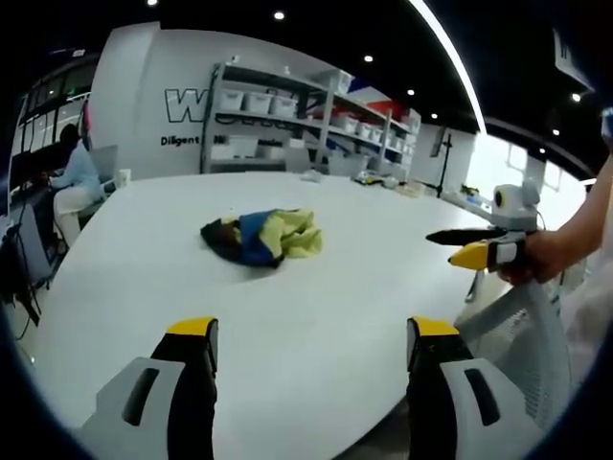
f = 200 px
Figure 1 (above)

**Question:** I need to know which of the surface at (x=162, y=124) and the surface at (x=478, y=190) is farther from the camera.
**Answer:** the surface at (x=478, y=190)

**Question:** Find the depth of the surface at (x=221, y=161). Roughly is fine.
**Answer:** 1.9 m

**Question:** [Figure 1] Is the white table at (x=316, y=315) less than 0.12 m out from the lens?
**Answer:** no

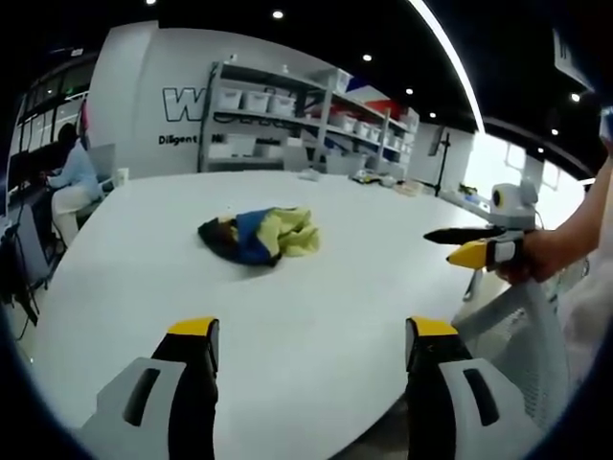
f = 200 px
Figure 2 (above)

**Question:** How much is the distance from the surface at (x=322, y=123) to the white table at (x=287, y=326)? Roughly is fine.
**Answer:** 2.7 m

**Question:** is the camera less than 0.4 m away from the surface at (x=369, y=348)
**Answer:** yes

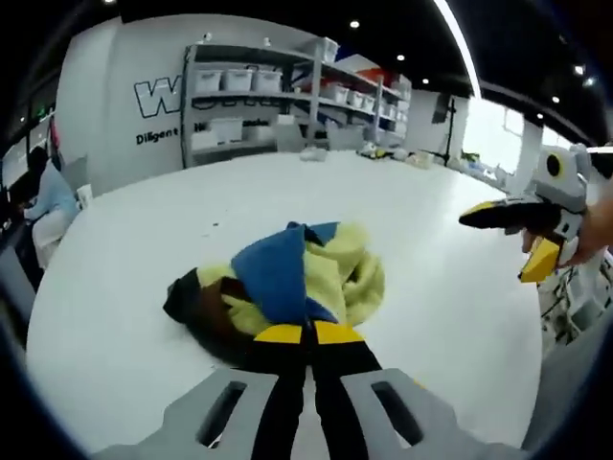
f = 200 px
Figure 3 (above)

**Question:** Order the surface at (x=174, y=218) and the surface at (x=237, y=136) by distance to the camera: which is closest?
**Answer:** the surface at (x=174, y=218)

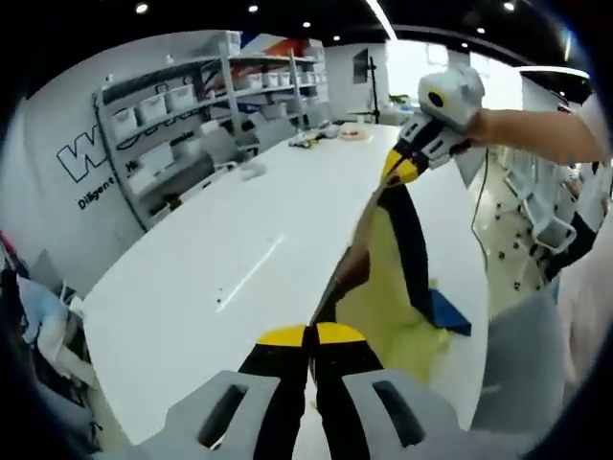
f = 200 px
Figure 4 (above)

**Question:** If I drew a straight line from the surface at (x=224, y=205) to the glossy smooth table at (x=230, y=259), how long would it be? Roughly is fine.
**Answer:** 0.3 m

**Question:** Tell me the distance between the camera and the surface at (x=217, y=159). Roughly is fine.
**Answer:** 1.9 m

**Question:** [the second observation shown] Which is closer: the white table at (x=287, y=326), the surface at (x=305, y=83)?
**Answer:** the white table at (x=287, y=326)

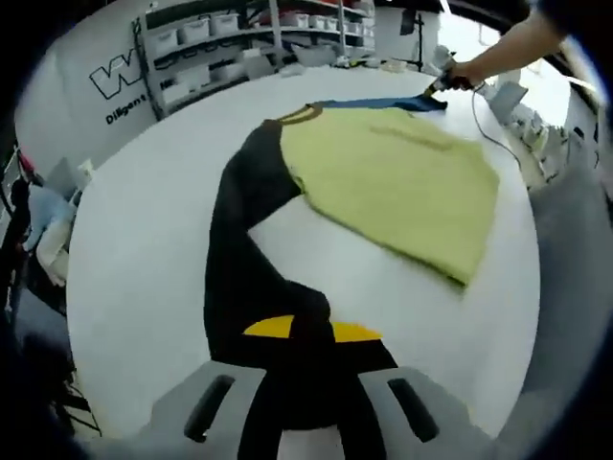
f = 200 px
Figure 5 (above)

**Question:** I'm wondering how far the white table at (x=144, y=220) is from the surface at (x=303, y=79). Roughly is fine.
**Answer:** 0.8 m

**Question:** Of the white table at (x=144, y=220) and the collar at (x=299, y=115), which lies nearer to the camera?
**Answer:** the white table

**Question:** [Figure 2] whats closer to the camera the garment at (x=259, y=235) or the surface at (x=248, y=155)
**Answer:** the garment at (x=259, y=235)

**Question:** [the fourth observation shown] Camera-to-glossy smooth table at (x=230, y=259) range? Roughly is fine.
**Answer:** 0.5 m

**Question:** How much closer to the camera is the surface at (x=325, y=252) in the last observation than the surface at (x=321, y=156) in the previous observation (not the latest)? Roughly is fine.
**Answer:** 0.9 m

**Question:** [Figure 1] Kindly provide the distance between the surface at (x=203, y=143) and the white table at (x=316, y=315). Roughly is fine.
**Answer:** 2.7 m

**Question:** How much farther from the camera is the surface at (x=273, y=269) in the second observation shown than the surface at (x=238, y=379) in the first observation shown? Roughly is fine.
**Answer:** 0.2 m

